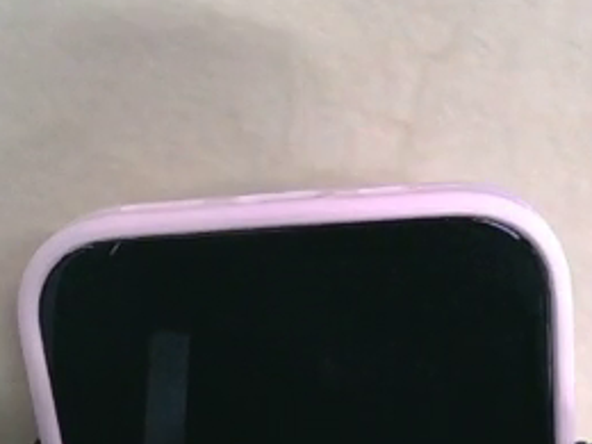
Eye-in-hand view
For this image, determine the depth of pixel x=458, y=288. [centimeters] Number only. 12.9
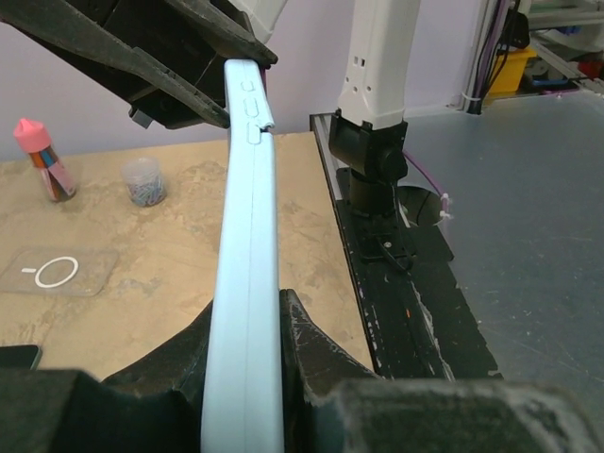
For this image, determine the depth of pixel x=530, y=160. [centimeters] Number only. 65.2
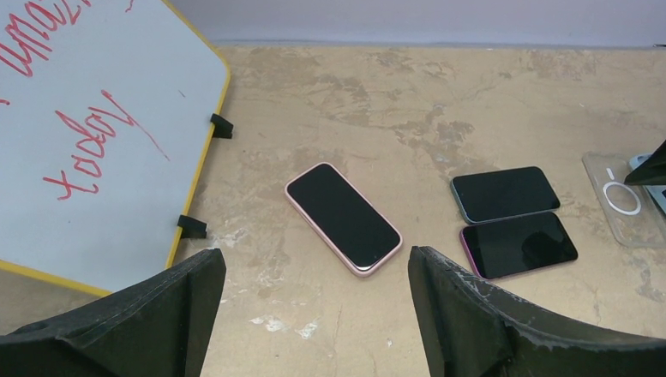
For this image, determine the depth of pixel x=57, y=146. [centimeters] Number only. 31.7
